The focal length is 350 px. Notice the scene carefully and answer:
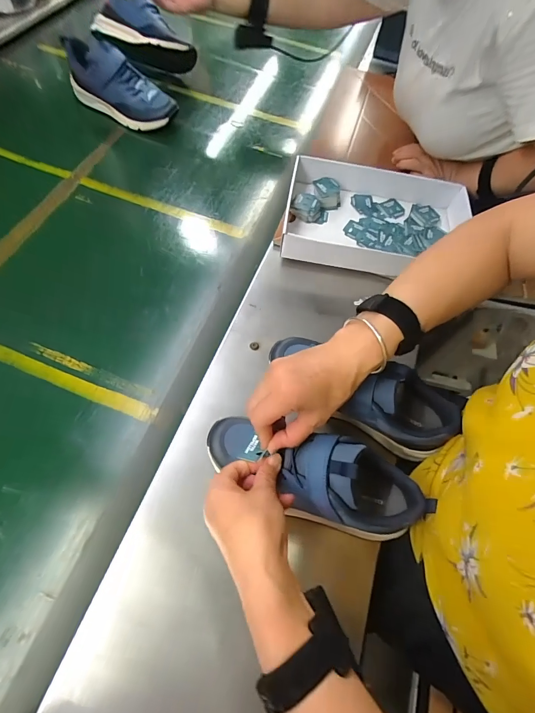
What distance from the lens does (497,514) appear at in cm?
20.4

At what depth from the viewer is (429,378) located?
1172 mm

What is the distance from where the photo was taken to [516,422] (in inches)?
8.88

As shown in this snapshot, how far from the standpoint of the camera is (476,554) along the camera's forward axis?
21.3 cm

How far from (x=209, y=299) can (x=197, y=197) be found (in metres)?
0.229

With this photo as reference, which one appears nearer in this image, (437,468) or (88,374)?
(437,468)

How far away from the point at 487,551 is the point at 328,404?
0.512ft

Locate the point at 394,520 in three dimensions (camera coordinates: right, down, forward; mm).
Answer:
(119, 153, 324)

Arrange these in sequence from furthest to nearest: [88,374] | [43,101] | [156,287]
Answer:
[43,101]
[156,287]
[88,374]

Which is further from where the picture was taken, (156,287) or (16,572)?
(156,287)

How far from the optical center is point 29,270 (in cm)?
72.3

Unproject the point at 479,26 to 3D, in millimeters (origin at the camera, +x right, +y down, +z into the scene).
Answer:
(309, -482, 508)

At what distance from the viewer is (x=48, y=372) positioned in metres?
0.473

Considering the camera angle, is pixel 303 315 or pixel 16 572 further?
pixel 303 315

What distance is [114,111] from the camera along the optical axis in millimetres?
710

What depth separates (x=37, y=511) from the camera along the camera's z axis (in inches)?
15.65

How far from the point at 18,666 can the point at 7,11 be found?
1268 mm

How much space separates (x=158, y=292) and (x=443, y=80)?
55.1 cm

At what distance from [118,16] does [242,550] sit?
1032mm

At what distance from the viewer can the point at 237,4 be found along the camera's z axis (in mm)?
646

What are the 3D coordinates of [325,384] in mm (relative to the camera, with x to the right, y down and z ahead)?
(52, 25, 315)

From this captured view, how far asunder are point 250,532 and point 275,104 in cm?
93.8

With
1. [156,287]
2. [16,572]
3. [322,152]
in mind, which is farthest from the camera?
[322,152]
